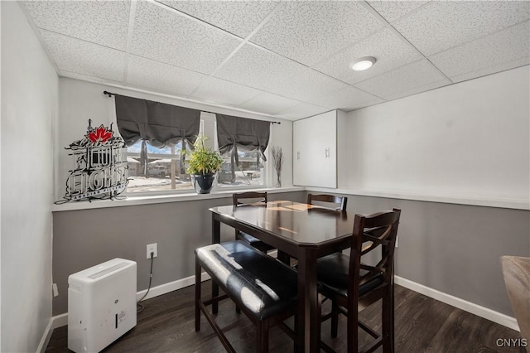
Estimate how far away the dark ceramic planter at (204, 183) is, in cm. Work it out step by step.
Edge pixels: (191, 179), (214, 179)
True size ≈ 26.4 cm
Apparent size = 214 - 191 = 23 px
Focal length ≈ 220 px
Depth = focal length × true size / apparent size = 220 × 26.4 / 23 = 252.5 cm
